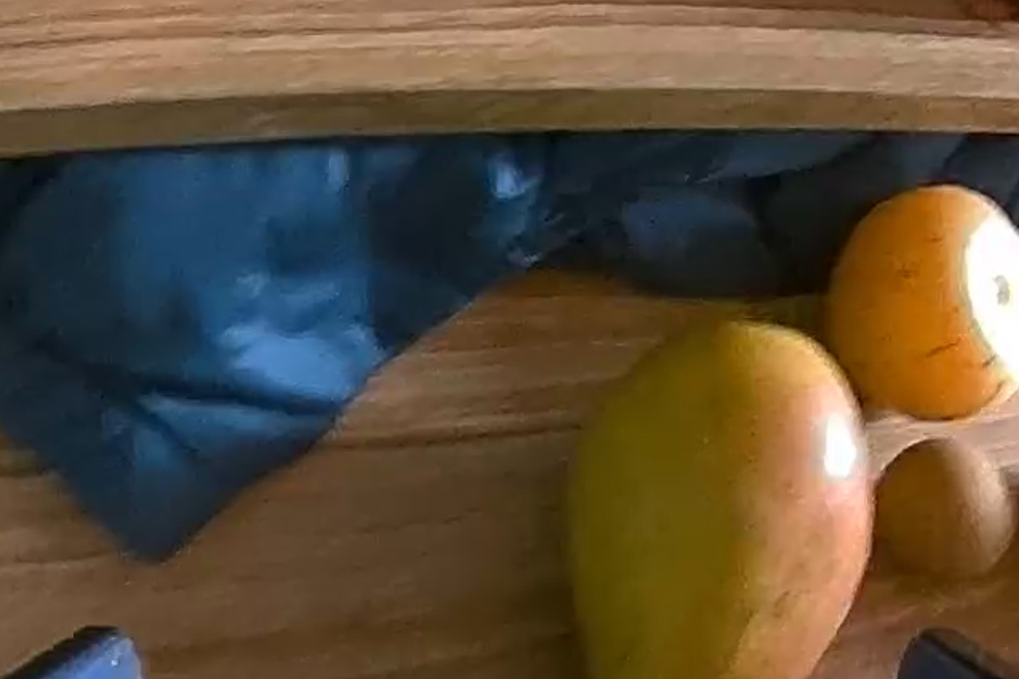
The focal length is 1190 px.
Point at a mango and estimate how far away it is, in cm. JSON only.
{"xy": [717, 524], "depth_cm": 17.7}
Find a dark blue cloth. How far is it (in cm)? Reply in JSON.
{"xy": [222, 333], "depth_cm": 19.1}
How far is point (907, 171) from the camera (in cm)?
23.8
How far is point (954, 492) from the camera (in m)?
0.216
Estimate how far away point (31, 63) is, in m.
0.162
